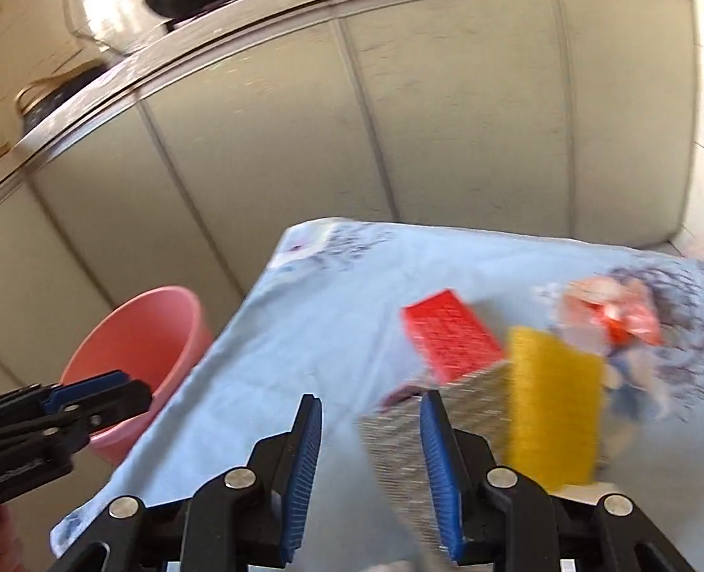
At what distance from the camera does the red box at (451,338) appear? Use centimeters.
25.0 cm from the camera.
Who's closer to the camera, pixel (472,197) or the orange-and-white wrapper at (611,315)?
The nearer one is the orange-and-white wrapper at (611,315).
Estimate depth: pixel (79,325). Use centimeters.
Close to 79.0 cm.
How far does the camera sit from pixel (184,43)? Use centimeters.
That's 54.1 cm.
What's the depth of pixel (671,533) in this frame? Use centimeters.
12.6 cm or so.
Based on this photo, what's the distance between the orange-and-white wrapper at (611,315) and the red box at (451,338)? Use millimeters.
That's roughly 110 mm.
